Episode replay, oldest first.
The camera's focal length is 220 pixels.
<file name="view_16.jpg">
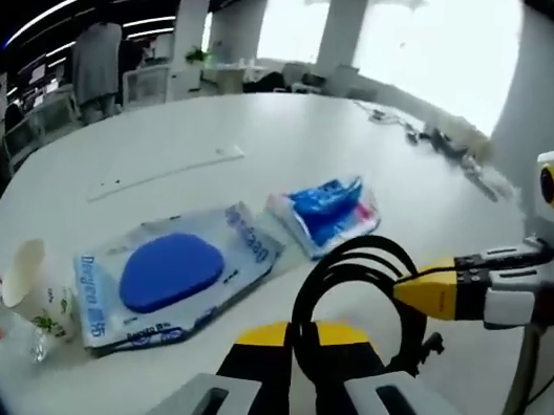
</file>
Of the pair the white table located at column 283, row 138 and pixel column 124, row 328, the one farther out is the white table located at column 283, row 138.
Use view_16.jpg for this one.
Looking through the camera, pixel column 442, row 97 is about 148.5 cm away.
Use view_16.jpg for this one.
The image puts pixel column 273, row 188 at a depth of 33.1 cm.
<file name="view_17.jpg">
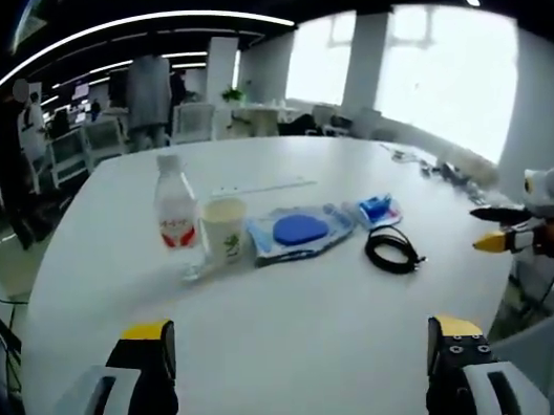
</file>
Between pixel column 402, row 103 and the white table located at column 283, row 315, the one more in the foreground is the white table located at column 283, row 315.
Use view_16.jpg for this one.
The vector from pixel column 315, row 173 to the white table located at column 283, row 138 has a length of 15.6 cm.
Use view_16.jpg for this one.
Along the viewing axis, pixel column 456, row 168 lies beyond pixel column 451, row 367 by 49.3 cm.
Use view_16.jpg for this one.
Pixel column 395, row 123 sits 93.4 cm from the camera.
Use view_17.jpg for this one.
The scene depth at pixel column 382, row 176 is 76.8 cm.
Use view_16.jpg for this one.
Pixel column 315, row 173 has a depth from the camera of 38.4 cm.
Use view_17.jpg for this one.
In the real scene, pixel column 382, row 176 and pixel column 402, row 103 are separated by 216.1 cm, point to point.
